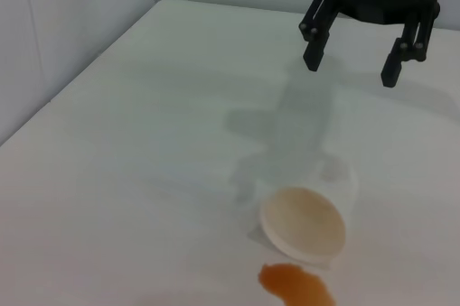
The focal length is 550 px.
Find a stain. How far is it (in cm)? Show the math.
Location: (298, 292)
Endpoints: (265, 289), (327, 289)
Span in the image = 327 - 265 = 62 px
Physical span ~ 5.0 cm
Distance = focal length * physical span / span in the image = 550 * 5.0 / 62 = 44.4 cm
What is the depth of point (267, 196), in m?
0.538
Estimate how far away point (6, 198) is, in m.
0.525
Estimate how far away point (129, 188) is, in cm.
54.2
